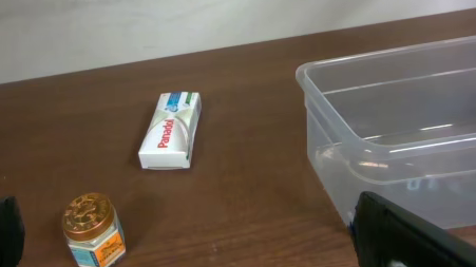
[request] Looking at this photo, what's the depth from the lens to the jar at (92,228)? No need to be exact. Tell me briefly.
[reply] Around 0.25 m.
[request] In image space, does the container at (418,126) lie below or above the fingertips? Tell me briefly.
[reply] In the picture, the container at (418,126) is above the fingertips.
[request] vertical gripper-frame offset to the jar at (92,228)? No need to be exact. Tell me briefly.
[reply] Estimate: 0.13 m down.
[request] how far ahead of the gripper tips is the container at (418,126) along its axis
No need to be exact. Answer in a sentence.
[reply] That'd be 0.23 m.
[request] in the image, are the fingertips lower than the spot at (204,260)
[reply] No.
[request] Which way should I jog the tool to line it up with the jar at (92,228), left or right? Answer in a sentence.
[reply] For the jar at (92,228), it's left.
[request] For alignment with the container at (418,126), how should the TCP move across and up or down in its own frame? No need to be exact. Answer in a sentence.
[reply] It's 0.23 m right and 0.11 m down in the gripper's frame.
